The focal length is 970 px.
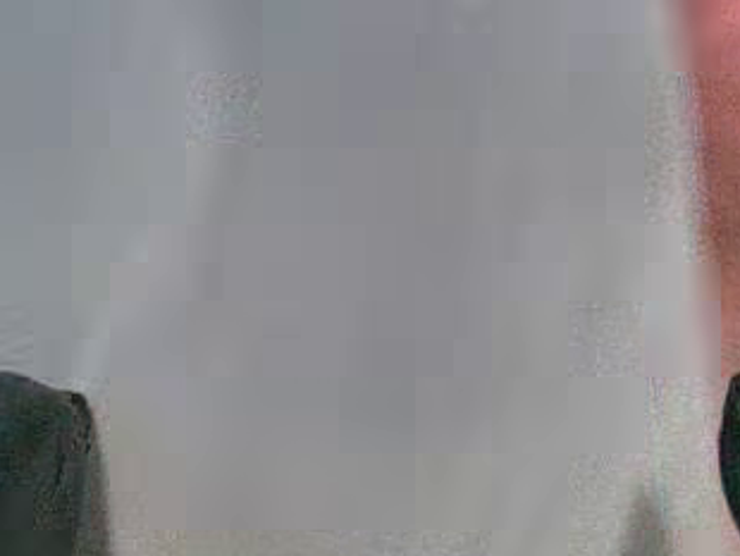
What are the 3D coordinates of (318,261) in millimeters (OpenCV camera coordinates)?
(-6, -2, 110)

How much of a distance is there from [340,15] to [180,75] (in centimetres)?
1.9

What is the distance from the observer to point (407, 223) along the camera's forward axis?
4.50 inches

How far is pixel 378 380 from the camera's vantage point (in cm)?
11.6

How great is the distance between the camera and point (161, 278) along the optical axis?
0.104 metres

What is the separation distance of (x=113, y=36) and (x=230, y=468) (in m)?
0.048

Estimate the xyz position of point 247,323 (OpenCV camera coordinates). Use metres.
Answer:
(-0.014, 0.005, 0.107)

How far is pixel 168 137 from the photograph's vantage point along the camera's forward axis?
10.2 cm

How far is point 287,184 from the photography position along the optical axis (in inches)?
4.23

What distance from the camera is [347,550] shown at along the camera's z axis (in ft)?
0.403

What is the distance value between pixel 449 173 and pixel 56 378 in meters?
0.051

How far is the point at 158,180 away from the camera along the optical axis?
10.3cm

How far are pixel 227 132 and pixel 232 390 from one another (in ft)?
0.092

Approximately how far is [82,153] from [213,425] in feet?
0.107

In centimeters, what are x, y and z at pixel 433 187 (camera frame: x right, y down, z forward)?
(0.7, -1.1, 11.5)

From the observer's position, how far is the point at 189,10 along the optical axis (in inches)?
3.91

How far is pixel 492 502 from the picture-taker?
0.437ft

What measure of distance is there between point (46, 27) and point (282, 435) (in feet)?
0.165
